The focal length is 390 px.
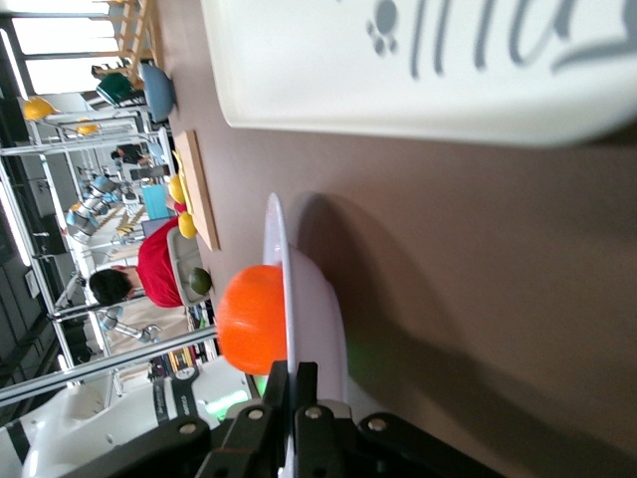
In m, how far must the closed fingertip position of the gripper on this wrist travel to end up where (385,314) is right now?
0.058

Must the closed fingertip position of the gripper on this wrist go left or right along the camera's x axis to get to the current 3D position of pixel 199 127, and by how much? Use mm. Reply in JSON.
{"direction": "left", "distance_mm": 196}

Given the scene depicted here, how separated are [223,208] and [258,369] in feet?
1.393

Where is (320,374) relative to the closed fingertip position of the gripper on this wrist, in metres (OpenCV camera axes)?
(0.011, -0.001, 0.005)

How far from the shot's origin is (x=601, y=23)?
0.078m

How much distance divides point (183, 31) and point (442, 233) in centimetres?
59.6

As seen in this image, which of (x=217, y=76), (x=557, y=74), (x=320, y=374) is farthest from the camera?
(x=217, y=76)

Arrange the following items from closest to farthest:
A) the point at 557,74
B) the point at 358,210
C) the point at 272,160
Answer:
the point at 557,74
the point at 358,210
the point at 272,160

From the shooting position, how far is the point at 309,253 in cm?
28.2

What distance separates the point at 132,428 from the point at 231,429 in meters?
0.722

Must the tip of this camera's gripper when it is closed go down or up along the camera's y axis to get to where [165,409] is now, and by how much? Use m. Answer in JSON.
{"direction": "down", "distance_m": 0.257}

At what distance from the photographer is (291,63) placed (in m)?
0.225

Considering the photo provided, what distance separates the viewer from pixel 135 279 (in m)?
1.968

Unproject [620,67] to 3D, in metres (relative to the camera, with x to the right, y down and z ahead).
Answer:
(0.060, -0.034, 0.076)

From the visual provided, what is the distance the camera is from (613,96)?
0.245 ft

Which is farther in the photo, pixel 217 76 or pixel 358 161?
pixel 217 76

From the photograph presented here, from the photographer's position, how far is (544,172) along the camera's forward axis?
0.099 metres

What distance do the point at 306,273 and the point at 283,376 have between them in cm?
6.3

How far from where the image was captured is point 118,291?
192.6 cm

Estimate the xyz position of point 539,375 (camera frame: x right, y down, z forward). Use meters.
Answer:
(0.066, 0.041, 0.115)

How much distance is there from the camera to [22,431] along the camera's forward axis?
0.656 m

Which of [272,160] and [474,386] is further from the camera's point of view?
[272,160]

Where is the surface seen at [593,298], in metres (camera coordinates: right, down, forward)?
(0.067, 0.014, 0.094)

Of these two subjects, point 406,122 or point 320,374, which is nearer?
point 406,122

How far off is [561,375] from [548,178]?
0.183 feet

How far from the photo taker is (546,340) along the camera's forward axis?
11.0 centimetres

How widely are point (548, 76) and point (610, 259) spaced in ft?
0.148
